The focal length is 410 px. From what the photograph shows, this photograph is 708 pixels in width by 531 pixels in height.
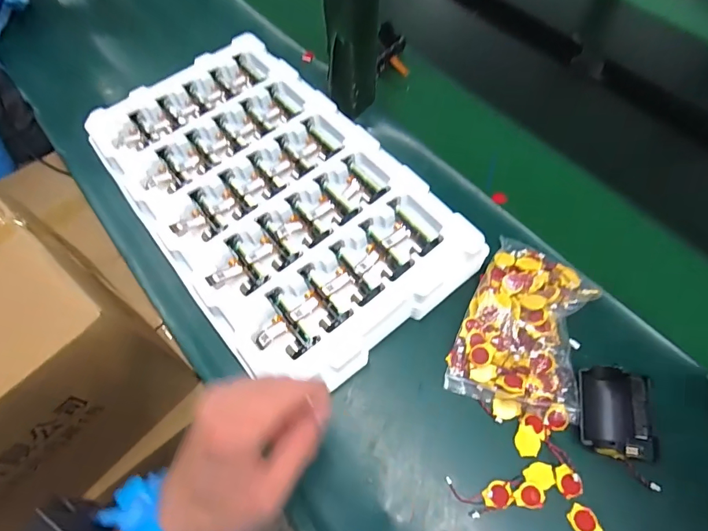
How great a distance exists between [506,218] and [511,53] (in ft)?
1.36

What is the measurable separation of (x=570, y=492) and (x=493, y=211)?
0.28 meters

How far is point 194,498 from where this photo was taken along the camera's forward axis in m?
0.23

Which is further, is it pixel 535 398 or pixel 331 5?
pixel 331 5

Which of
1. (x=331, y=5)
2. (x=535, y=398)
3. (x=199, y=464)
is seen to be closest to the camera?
(x=199, y=464)

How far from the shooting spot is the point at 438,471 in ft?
1.15

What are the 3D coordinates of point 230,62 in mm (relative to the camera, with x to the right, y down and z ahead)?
(-158, -259, 528)

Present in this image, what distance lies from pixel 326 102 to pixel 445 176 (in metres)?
0.16

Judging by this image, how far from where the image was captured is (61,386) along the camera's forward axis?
0.38m

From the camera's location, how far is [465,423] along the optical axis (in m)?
0.36

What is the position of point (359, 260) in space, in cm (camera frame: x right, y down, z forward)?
(0.5, -0.5, 41.1)

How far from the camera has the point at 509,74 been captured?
733mm

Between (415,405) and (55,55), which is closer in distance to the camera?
(415,405)

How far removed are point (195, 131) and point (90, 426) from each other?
1.139 feet

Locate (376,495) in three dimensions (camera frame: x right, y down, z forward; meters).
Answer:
(0.019, 0.195, 0.349)

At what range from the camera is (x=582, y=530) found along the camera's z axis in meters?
0.33

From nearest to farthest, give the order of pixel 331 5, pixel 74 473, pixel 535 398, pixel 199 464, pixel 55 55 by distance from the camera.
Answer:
pixel 199 464, pixel 535 398, pixel 331 5, pixel 74 473, pixel 55 55

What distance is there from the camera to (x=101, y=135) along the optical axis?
0.48 metres

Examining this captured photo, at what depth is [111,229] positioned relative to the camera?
454mm

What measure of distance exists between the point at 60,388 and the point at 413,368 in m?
0.33

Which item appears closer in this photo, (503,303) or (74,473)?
(503,303)

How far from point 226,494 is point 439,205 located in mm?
307

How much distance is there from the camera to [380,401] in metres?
0.38
